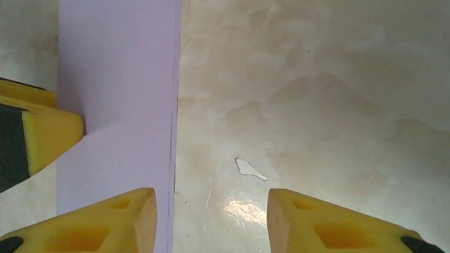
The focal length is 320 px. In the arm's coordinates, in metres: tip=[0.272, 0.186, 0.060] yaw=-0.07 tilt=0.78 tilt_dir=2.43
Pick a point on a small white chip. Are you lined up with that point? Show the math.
Small white chip: at (250, 168)
Going straight down, the gripper lands at: (287, 166)
Error right in the image ≈ -0.018 m
Error up in the image ≈ -0.003 m
Image right, in the arm's axes = (cos(yaw), sin(yaw)) = (cos(-0.07), sin(-0.07)) = (0.998, -0.070)
Image up, in the arm's axes = (-sin(yaw), cos(yaw)) = (0.070, 0.998)
Move = error right * image right + error up * image up = -0.018 * (0.998, -0.070) + (-0.003) * (0.070, 0.998) = (-0.018, -0.002) m
New position = tip + move = (0.272, 0.186) + (-0.018, -0.002) = (0.254, 0.184) m
Length of the move = sqrt((-0.018)^2 + (-0.002)^2) = 0.018 m
Lined up (within 0.02 m)? 0.018 < 0.02, so yes
